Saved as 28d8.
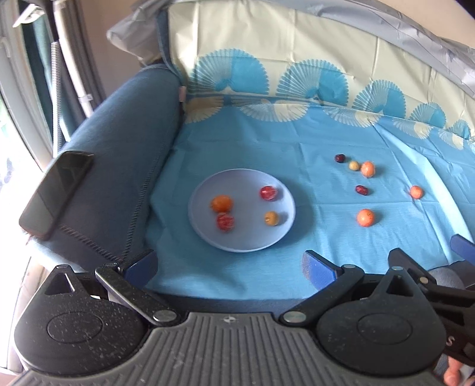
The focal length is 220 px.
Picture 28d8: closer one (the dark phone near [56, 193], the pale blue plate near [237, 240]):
The dark phone
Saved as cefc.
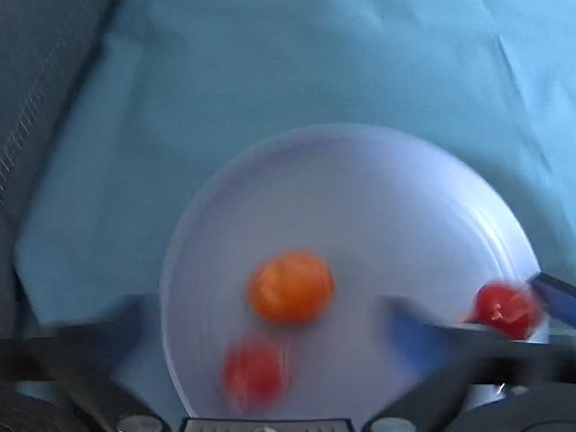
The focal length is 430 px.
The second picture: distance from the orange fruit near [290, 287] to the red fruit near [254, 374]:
1.7 in
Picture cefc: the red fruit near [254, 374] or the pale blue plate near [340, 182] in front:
The red fruit
